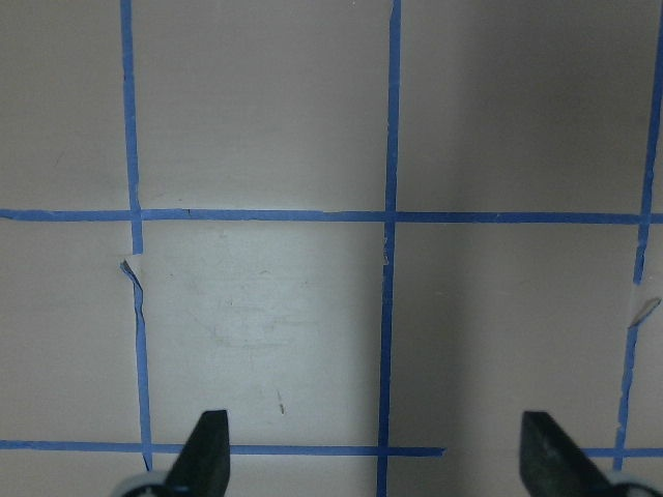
Please report the distance between the lens and pixel (624, 451). Tell me briefly. 0.490 metres from the camera.
Please tell me the depth of pixel (156, 413) as seen from the camera. Tell me briefly. Roughly 0.486 metres.
Can you tell how far pixel (87, 74) is from the camera? Tell me briefly. Roughly 0.438 metres from the viewpoint.
If I drew a straight line from pixel (131, 229) to pixel (450, 74), how long would it be? Tell me briefly. They're about 0.331 metres apart.
How far is pixel (553, 74) away from pixel (462, 164)? Tell me briefly. Around 0.114 metres, point to point.
